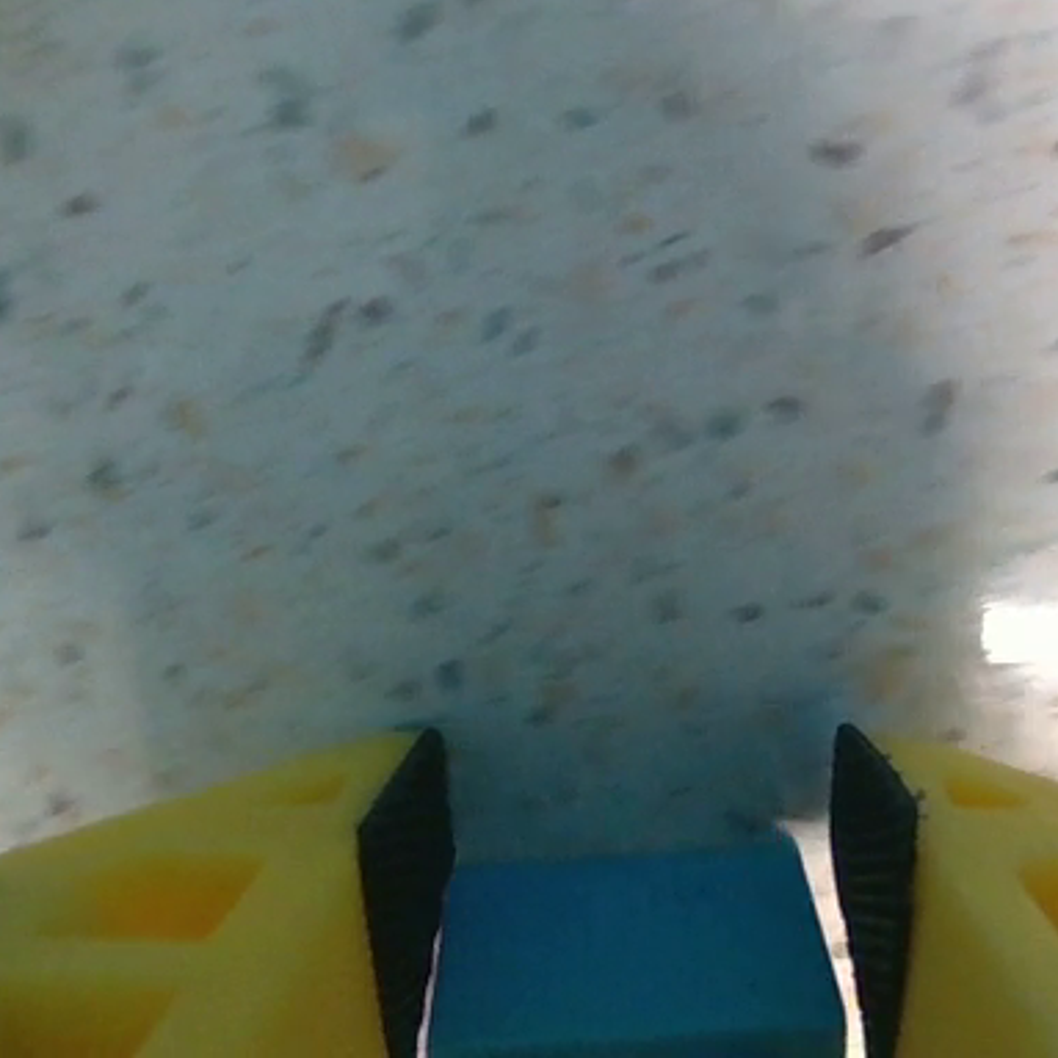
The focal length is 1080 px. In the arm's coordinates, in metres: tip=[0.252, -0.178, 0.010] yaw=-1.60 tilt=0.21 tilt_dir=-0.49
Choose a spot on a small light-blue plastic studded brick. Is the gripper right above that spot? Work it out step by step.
Small light-blue plastic studded brick: pixel (628, 948)
Where the gripper would land: (640, 780)
Offset right in the image ≈ -0.002 m
Offset up in the image ≈ -0.008 m
Image right, in the arm's axes = (cos(yaw), sin(yaw)) = (cos(-1.60), sin(-1.60)) = (-0.029, -1.000)
Image up, in the arm's axes = (-sin(yaw), cos(yaw)) = (1.000, -0.029)
Move = offset right × image right + offset up × image up = -0.002 × (-0.029, -1.000) + (-0.008) × (1.000, -0.029) = (-0.008, 0.002) m
New position = tip + move = (0.252, -0.178) + (-0.008, 0.002) = (0.244, -0.176) m
Length of the move = √((-0.008)² + 0.002²) = 0.008 m
Lined up (within 0.02 m)? 0.008 < 0.02, so yes
